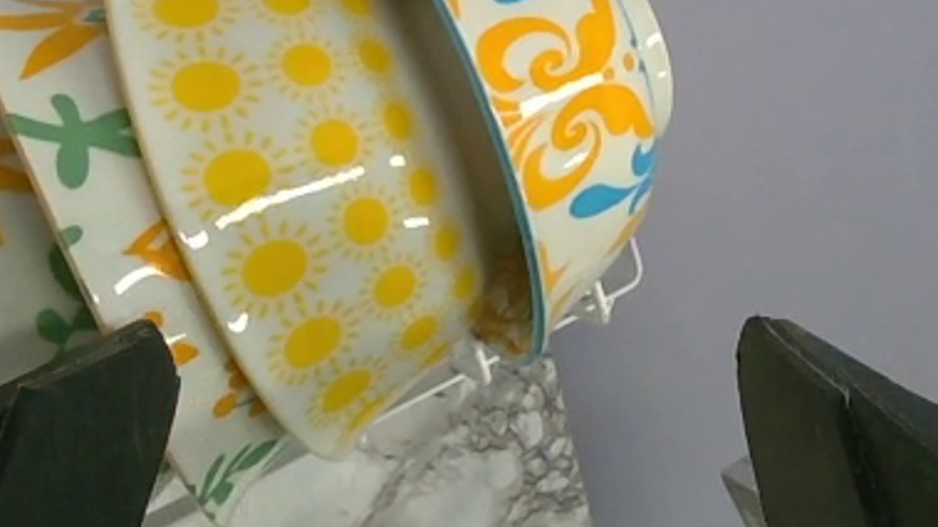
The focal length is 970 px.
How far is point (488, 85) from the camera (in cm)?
16.8
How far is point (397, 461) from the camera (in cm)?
50.4
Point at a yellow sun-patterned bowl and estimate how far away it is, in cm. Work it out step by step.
Location: (313, 181)
Edges: (169, 221), (426, 89)
Size in the image = √((426 - 169)² + (221 - 89)²) = 289 px
Physical size ≈ 5.1 cm
Depth = focal length × physical size / size in the image = 970 × 5.1 / 289 = 17.1 cm
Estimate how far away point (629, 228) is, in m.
0.210
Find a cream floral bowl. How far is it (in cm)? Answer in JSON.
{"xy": [555, 30], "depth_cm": 18.0}
